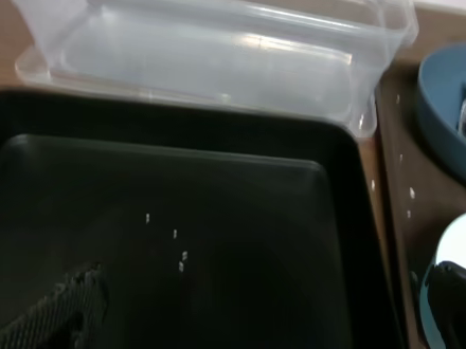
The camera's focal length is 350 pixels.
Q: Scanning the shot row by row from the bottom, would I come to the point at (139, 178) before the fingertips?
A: No.
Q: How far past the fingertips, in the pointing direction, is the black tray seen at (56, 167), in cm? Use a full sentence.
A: Along the tool axis, the black tray seen at (56, 167) sits beyond the tool tip by 14.7 centimeters.
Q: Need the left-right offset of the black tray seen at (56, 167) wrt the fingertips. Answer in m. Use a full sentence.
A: Taken left-right from the claw, the black tray seen at (56, 167) is located 0.151 meters to the left.
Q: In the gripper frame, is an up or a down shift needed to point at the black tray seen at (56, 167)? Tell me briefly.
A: The gripper should go down.
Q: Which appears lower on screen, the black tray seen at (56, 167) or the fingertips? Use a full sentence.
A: The fingertips are lower in the image.
